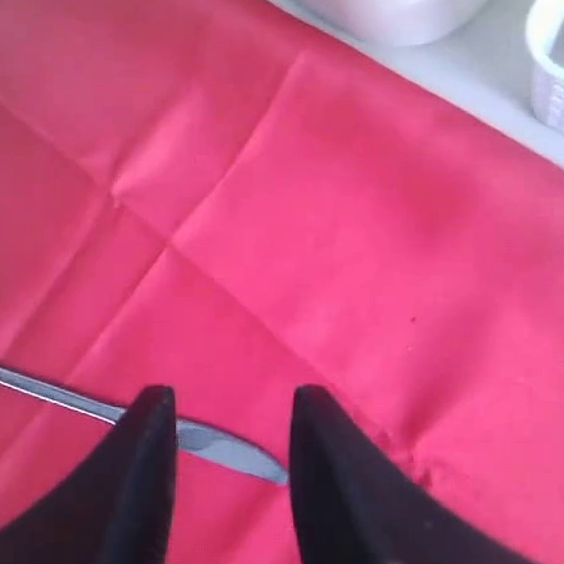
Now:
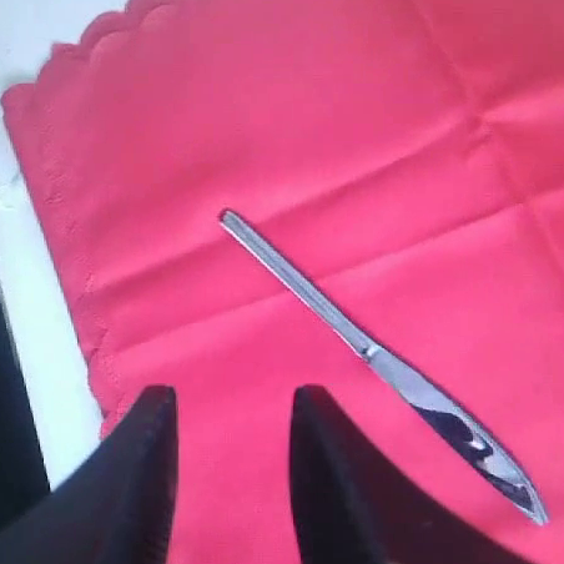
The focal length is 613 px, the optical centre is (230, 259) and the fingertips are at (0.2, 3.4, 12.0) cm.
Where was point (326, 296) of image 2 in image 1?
[74, 391]
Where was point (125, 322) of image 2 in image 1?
out of view
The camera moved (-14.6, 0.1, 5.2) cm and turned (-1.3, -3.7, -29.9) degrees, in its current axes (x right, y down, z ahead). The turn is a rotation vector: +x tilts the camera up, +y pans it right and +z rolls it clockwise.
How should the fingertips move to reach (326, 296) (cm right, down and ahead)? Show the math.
In image 1: (74, 391)
Lens distortion: small
With the camera's turn undone = (74, 391) rotated by (1.3, 3.7, 29.9) degrees = (74, 292)
Parallax in x = 74 - 326 = -252 px
Pixels from centre = 74 - 230 = -156 px
Depth = (focal length * move right - pixels from centre * move ahead) / parallax = (613 * (-14.6) - (-156) * 5.2) / (-252) = (-8949.8 - (-811.2)) / (-252) = -8138.6 / (-252) = 32.3 cm
Right of the camera = (x - centre x) * depth / focal length = (326 - 230) * 32.3 / 613 = 5.1 cm
Down from the camera = (y - centre y) * depth / focal length = (296 - 259) * 32.3 / 613 = 1.9 cm
Offset = (right, down, depth) - fingertips = (5.1, 1.9, 32.3) - (0.2, 3.4, 12.0) = (4.9, -1.5, 20.3) cm
Between the fingers? no
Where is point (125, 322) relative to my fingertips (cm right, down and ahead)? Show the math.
In image 1: out of view, so can't triangulate
Estimated depth ≈ 35.8 cm
Right of the camera = (x - centre x) * depth / focal length = (125 - 230) * 35.8 / 613 = -6.1 cm
Down from the camera = (y - centre y) * depth / focal length = (322 - 259) * 35.8 / 613 = 3.7 cm
Offset = (right, down, depth) - fingertips = (-6.1, 3.7, 35.8) - (0.2, 3.4, 12.0) = (-6.3, 0.3, 23.8) cm
Between the fingers? no
